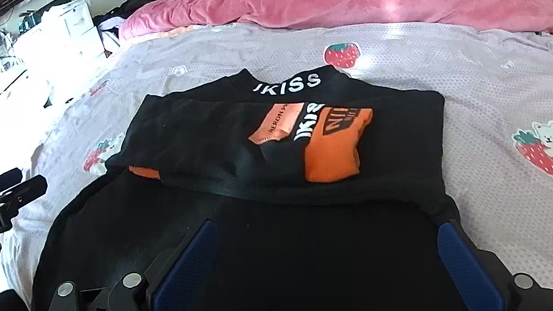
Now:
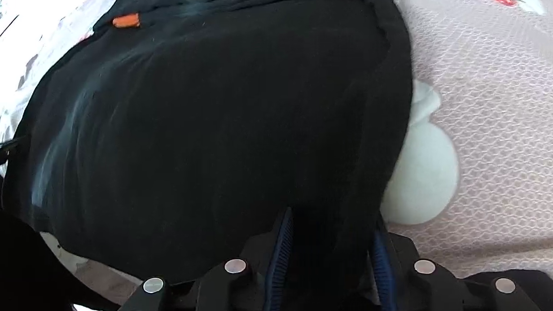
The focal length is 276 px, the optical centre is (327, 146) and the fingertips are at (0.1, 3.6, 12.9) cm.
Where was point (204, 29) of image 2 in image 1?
[250, 237]
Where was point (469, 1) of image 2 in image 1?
[521, 184]
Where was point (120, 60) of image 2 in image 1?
[153, 253]
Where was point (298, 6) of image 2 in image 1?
[360, 229]
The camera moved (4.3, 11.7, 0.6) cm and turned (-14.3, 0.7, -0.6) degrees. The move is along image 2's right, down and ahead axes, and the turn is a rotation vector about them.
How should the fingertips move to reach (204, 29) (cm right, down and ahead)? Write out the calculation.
Match in image 1: (250, 237)
Lens distortion: too large to triangulate
Estimated depth ≈ 19.4 cm
Right of the camera ≈ -10.1 cm
Down from the camera ≈ -9.5 cm
From the fingertips = (right, down, depth) - fingertips = (-10.1, -9.5, 19.4) - (0.1, 3.6, 12.9) = (-10.2, -13.1, 6.5) cm
If I closed now, would that point be between the fingertips? no
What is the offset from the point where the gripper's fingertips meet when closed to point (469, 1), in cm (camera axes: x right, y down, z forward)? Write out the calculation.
Match in image 1: (521, 184)
Lens distortion: too large to triangulate
Estimated depth ≈ 20.4 cm
Right of the camera ≈ 13.0 cm
Down from the camera ≈ -13.3 cm
From the fingertips = (right, down, depth) - fingertips = (13.0, -13.3, 20.4) - (0.1, 3.6, 12.9) = (12.9, -16.9, 7.5) cm
If I closed now, would that point be between the fingertips? no
